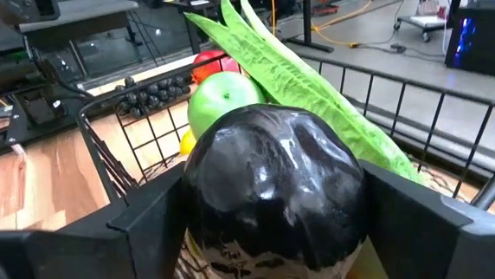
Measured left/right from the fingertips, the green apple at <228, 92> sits three centimetres to the left.
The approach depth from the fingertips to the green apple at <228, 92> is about fourteen centimetres.
